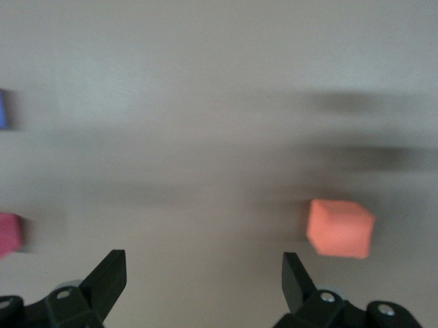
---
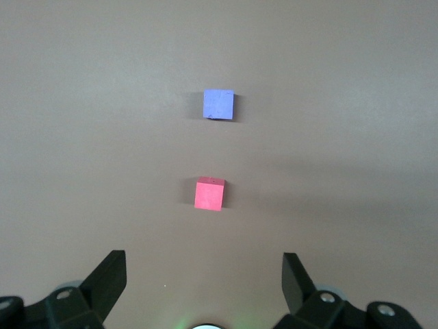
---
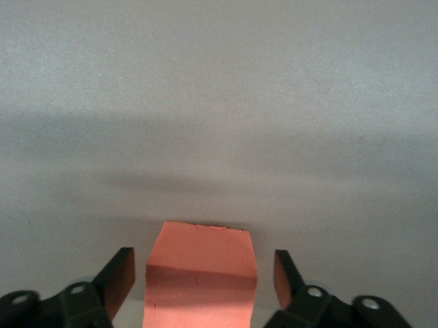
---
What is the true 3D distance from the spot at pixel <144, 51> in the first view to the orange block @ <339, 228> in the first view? 35.7 cm
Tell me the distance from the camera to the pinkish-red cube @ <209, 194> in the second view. 58.7 cm
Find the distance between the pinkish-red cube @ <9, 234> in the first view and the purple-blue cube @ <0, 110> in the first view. 19.5 cm
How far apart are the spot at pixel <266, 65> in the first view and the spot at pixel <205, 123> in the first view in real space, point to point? 11.6 cm
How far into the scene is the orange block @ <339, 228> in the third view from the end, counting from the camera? 34.2 cm
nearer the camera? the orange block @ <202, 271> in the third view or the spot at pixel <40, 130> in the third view The orange block @ <202, 271> in the third view
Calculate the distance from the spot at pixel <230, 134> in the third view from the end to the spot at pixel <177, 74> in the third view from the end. 11.3 cm
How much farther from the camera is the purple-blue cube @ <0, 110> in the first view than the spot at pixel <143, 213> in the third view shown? 20.3 cm
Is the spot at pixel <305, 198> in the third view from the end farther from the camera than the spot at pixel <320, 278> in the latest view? Yep
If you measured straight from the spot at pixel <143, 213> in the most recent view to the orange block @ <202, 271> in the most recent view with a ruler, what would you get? 7.3 cm
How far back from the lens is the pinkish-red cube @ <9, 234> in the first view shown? 42.3 cm
